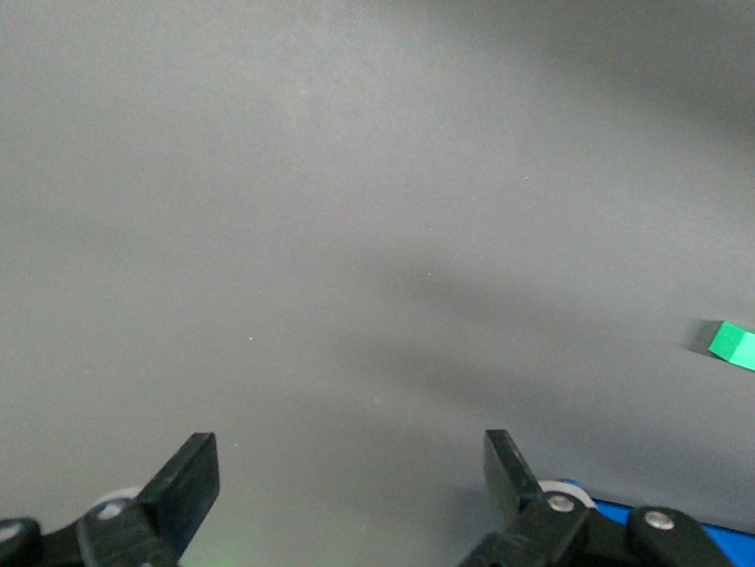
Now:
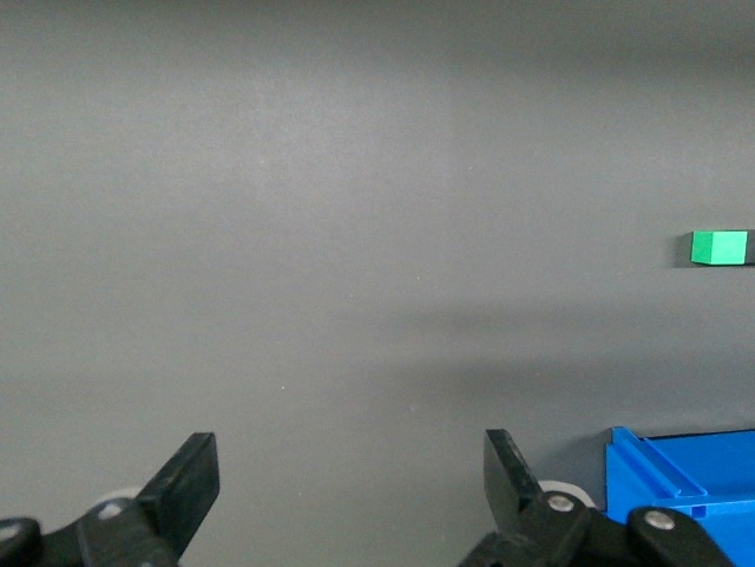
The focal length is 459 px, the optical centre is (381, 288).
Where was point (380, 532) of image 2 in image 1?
[304, 505]
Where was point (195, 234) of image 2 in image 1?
[204, 146]
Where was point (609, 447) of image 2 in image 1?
hidden
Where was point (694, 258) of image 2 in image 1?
[712, 347]
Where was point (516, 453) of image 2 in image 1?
on the gripper
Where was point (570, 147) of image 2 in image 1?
[638, 191]
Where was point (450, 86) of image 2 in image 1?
[537, 80]
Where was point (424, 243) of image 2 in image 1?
[447, 241]
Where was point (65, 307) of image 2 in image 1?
[35, 178]
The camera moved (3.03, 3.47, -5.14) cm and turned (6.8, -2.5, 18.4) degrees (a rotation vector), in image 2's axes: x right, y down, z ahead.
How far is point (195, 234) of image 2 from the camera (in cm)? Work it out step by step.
Same point in image 1: (204, 146)
Lens distortion: small
Corrected for the turn = (204, 146) rotated by (-6.8, 2.5, -18.4) degrees = (204, 262)
Parallax in y = 262 − 234 = 28 px
Pixels from centre = 262 − 288 = -26 px
Depth = (focal length × move down − pixels from centre × move ahead) / parallax = (459 × 3.47 − (-26) × (-5.14)) / 28 = (1592.73 − 133.64) / 28 = 1459.09 / 28 = 52.1 cm
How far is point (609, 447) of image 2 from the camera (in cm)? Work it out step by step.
Same point in image 1: hidden, so can't triangulate
Depth ≈ 55.2 cm
